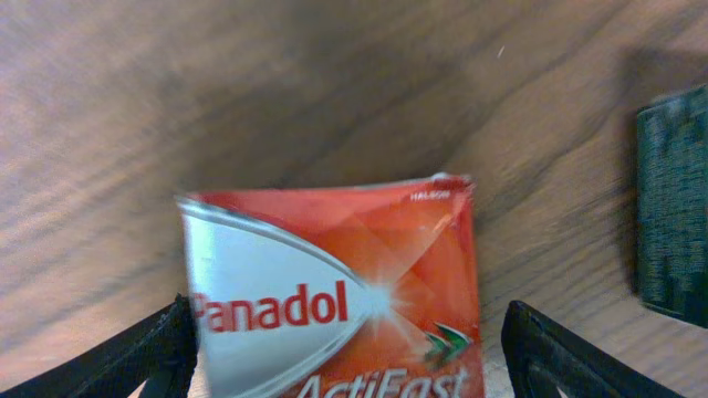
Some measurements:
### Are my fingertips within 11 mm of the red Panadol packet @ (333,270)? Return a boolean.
False

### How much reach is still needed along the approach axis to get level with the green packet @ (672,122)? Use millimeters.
Around 28 mm.

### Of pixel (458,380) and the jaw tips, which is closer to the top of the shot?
The jaw tips.

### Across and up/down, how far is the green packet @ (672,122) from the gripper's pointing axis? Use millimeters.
Right 90 mm, then up 49 mm.

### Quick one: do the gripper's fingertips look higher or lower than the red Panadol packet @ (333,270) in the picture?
Lower.

